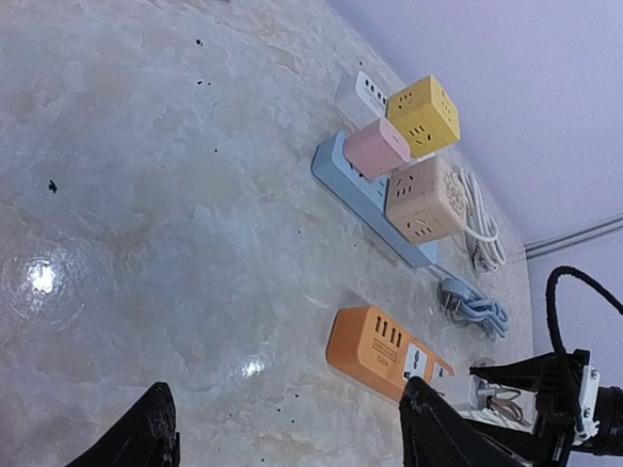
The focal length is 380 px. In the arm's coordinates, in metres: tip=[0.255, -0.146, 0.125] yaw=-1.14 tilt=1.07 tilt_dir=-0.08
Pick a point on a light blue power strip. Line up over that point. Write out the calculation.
Light blue power strip: pixel (363, 195)
Going straight down, the gripper lands at: (135, 379)
Gap right in the image ≈ 0.176 m
Gap up in the image ≈ 0.153 m
Image right, in the arm's axes = (cos(yaw), sin(yaw)) = (cos(-1.14), sin(-1.14)) = (0.418, -0.909)
Image up, in the arm's axes = (-sin(yaw), cos(yaw)) = (0.909, 0.418)
Move = gap right · image right + gap up · image up = 0.176 · (0.418, -0.909) + 0.153 · (0.909, 0.418) = (0.213, -0.096) m
Target = tip + move = (0.255, -0.146) + (0.213, -0.096) = (0.468, -0.242) m
Distance to move = √(0.213² + (-0.096)²) = 0.234 m
Lined up already (within 0.02 m)? 0.234 ≥ 0.02, so no
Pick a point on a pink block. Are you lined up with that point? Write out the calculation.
Pink block: pixel (378, 148)
Going straight down, the gripper lands at: (135, 379)
Gap right in the image ≈ 0.156 m
Gap up in the image ≈ 0.176 m
Image right, in the arm's axes = (cos(yaw), sin(yaw)) = (cos(-1.14), sin(-1.14)) = (0.418, -0.909)
Image up, in the arm's axes = (-sin(yaw), cos(yaw)) = (0.909, 0.418)
Move = gap right · image right + gap up · image up = 0.156 · (0.418, -0.909) + 0.176 · (0.909, 0.418) = (0.225, -0.068) m
Target = tip + move = (0.255, -0.146) + (0.225, -0.068) = (0.480, -0.214) m
Distance to move = √(0.225² + (-0.068)²) = 0.235 m
Lined up (within 0.02 m)? 0.235 ≥ 0.02, so no
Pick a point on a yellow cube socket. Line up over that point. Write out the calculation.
Yellow cube socket: pixel (422, 111)
Going straight down, the gripper lands at: (135, 379)
Gap right in the image ≈ 0.223 m
Gap up in the image ≈ 0.241 m
Image right, in the arm's axes = (cos(yaw), sin(yaw)) = (cos(-1.14), sin(-1.14)) = (0.418, -0.909)
Image up, in the arm's axes = (-sin(yaw), cos(yaw)) = (0.909, 0.418)
Move = gap right · image right + gap up · image up = 0.223 · (0.418, -0.909) + 0.241 · (0.909, 0.418) = (0.312, -0.102) m
Target = tip + move = (0.255, -0.146) + (0.312, -0.102) = (0.567, -0.248) m
Distance to move = √(0.312² + (-0.102)²) = 0.328 m
Lined up already (within 0.02 m)? 0.328 ≥ 0.02, so no
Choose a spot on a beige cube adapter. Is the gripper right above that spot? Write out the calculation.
Beige cube adapter: pixel (425, 200)
Going straight down, the gripper lands at: (135, 379)
Gap right in the image ≈ 0.200 m
Gap up in the image ≈ 0.137 m
Image right, in the arm's axes = (cos(yaw), sin(yaw)) = (cos(-1.14), sin(-1.14)) = (0.418, -0.909)
Image up, in the arm's axes = (-sin(yaw), cos(yaw)) = (0.909, 0.418)
Move = gap right · image right + gap up · image up = 0.200 · (0.418, -0.909) + 0.137 · (0.909, 0.418) = (0.208, -0.125) m
Target = tip + move = (0.255, -0.146) + (0.208, -0.125) = (0.463, -0.271) m
Distance to move = √(0.208² + (-0.125)²) = 0.243 m
Lined up (within 0.02 m)? 0.243 ≥ 0.02, so no
